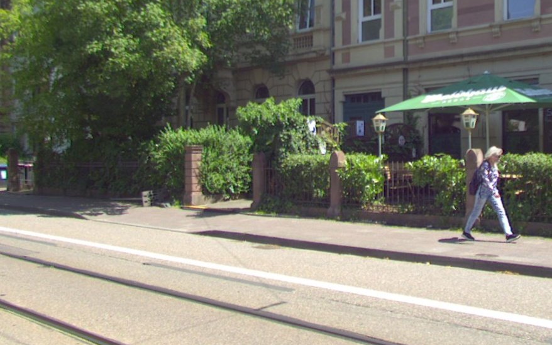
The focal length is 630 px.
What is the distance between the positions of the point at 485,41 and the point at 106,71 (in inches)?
425

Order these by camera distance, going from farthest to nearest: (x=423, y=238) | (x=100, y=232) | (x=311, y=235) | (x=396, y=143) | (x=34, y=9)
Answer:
(x=34, y=9) → (x=396, y=143) → (x=100, y=232) → (x=311, y=235) → (x=423, y=238)

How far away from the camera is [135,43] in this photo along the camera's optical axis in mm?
17393

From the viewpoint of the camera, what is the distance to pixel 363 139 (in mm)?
17482

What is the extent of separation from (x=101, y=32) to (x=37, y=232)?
7.54 meters

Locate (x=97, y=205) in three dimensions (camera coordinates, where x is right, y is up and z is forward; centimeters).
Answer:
(-481, -87, 1757)

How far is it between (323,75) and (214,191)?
6392mm

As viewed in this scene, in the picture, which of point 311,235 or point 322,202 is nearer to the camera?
point 311,235

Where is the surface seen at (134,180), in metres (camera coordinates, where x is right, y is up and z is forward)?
(-4.38, -0.23, 20.21)

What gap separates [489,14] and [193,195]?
9806mm

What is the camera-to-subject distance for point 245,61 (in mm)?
24996

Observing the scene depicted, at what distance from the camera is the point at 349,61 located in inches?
821

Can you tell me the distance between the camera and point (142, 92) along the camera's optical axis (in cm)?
2026

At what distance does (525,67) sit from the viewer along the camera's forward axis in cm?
1670

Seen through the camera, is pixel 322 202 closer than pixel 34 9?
Yes

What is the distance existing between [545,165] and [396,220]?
3.07 m

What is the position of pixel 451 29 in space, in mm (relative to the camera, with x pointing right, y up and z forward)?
(5259, 4145, 18254)

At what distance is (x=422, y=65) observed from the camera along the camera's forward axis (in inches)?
755

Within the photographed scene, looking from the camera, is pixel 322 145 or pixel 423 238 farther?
pixel 322 145

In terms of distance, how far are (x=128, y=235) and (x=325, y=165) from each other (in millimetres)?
4836

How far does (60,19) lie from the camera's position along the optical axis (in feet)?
65.6

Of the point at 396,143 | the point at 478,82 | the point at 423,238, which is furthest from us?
the point at 396,143

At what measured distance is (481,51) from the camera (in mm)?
17472
